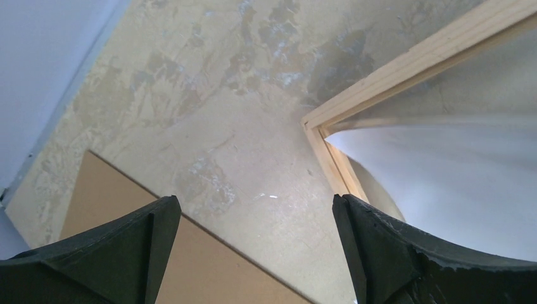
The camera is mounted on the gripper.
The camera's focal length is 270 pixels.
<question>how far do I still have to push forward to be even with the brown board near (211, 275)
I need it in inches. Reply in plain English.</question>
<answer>The brown board near (211, 275) lies ahead of the gripper tips, along the gripper axis, by 1.7 inches.</answer>
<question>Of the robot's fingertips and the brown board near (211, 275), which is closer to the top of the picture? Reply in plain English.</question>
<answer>The robot's fingertips are closer to the top edge than the brown board near (211, 275).</answer>
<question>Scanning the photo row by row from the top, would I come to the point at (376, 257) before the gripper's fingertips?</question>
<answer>No.</answer>
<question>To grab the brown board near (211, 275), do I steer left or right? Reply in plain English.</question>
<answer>Horizontally, the brown board near (211, 275) is offset from the gripper to the left.</answer>
